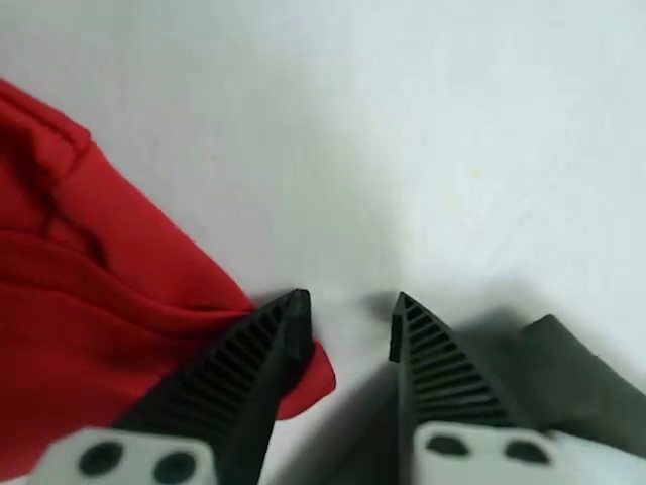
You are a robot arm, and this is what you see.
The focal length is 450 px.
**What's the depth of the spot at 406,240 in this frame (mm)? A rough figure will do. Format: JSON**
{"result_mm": 118}

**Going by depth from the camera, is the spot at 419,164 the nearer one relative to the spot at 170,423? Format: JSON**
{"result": false}

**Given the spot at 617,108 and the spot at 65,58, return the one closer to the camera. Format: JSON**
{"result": "spot at 65,58"}

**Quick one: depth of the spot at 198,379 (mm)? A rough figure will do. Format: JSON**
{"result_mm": 93}

